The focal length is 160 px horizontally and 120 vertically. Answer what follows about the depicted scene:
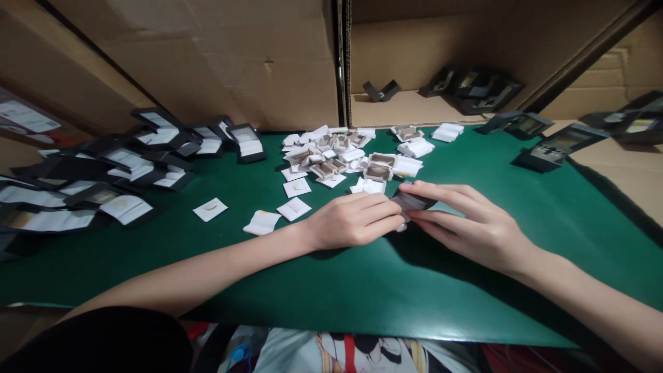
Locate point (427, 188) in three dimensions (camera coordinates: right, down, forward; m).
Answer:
(0.098, 0.002, 0.174)

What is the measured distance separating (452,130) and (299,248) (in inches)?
16.14

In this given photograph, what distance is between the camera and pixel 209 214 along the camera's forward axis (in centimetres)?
25.9

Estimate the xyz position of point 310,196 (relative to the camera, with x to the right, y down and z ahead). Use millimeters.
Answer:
(-41, 21, 271)

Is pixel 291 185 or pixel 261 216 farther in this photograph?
pixel 291 185

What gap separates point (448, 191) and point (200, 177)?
0.409 meters

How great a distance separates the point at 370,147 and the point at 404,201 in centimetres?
17.9

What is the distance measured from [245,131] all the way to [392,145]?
0.297m

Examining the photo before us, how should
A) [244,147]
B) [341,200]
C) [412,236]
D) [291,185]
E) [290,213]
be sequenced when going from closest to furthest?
[341,200] < [412,236] < [290,213] < [291,185] < [244,147]

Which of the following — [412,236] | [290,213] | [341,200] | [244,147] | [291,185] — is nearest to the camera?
[341,200]

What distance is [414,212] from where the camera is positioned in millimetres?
194

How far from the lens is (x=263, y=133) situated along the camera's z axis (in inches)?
15.49

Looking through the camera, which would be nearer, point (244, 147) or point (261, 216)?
point (261, 216)

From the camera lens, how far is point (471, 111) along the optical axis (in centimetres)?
37.5

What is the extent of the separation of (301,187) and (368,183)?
114mm

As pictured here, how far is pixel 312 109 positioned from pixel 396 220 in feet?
1.044

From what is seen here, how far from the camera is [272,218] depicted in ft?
0.807

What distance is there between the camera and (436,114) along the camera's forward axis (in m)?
1.218

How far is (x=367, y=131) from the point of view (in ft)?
1.206

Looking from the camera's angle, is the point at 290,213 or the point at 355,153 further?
the point at 355,153

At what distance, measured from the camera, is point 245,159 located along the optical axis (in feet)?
1.042

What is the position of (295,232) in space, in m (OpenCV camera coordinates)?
(-0.046, 0.071, 0.191)

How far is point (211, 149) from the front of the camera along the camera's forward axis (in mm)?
340
